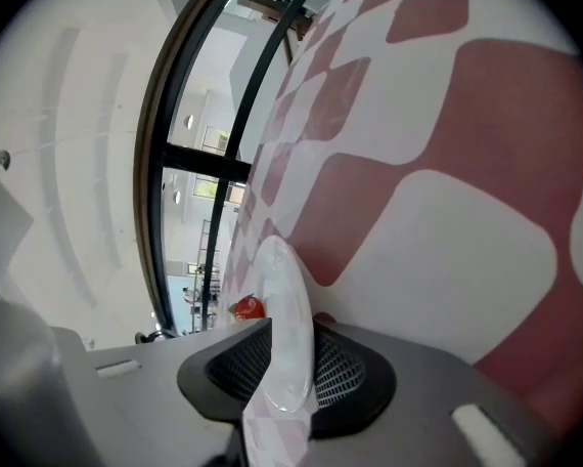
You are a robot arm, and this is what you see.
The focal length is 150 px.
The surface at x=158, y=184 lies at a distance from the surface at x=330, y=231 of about 430 mm.
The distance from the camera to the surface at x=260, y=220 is 225 mm.
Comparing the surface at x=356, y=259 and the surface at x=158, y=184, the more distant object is the surface at x=158, y=184.
